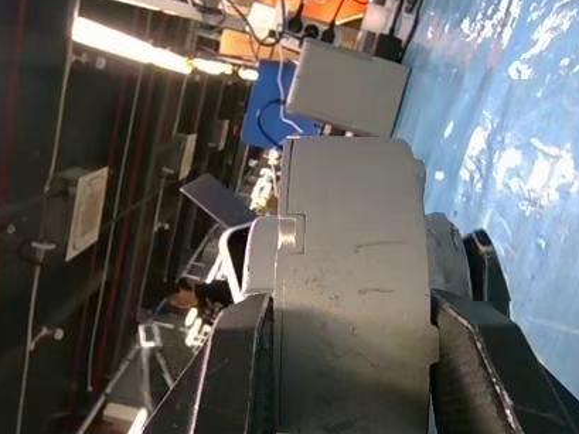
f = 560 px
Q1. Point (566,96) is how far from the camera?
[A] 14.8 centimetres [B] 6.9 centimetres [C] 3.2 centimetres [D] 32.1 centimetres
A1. [D]

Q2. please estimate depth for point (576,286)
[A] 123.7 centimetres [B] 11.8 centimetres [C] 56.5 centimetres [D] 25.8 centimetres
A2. [D]

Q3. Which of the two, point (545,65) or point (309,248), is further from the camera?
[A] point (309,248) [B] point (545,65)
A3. [B]

